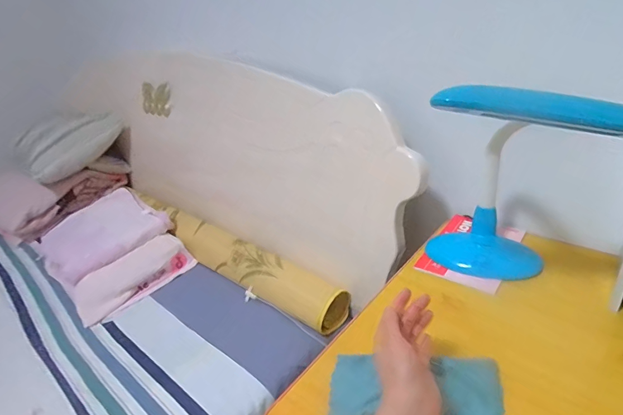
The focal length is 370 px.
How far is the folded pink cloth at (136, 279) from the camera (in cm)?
110.0
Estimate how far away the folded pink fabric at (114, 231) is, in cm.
123.9
